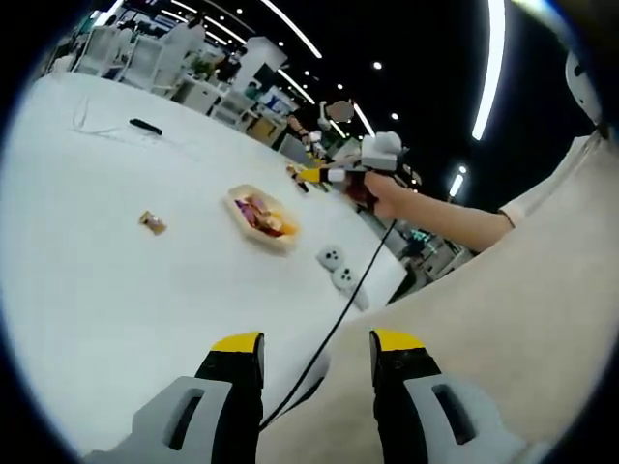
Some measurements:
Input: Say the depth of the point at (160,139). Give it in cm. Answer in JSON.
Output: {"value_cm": 39.3}
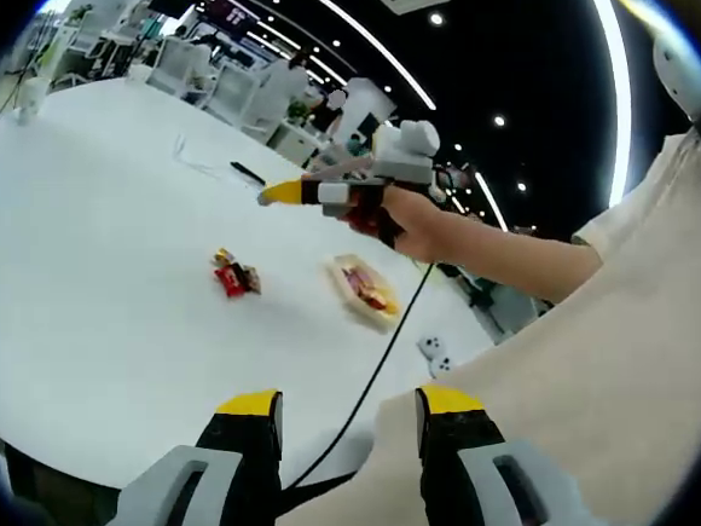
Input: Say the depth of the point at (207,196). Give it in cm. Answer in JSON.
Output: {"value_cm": 42.6}
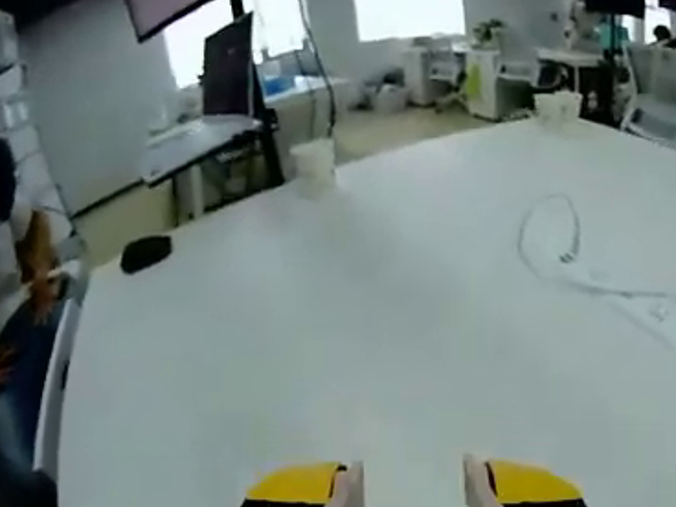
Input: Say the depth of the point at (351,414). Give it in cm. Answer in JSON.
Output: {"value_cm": 28.4}
